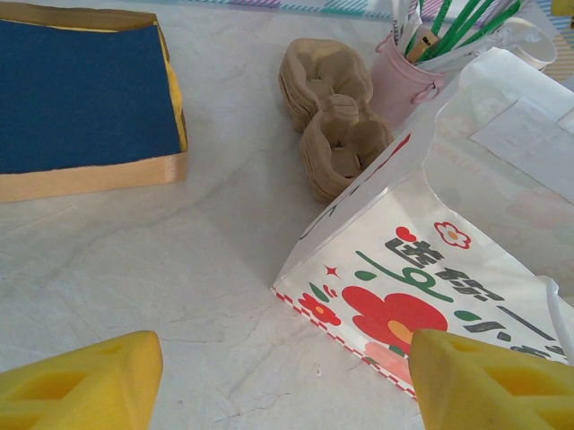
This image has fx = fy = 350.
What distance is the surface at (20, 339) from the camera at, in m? 0.300 m
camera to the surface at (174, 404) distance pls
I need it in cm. 31.2 cm
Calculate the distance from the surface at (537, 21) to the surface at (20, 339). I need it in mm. 1005 mm
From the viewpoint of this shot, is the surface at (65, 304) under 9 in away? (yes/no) no
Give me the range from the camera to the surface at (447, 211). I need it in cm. 14.7 cm
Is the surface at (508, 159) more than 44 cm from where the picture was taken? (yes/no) no
